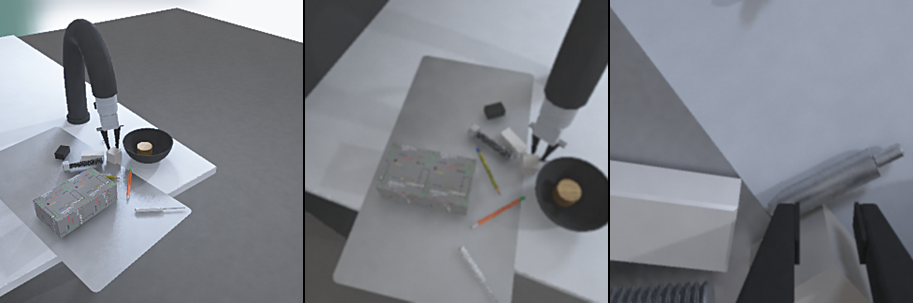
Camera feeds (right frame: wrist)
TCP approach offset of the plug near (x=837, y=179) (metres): 0.01
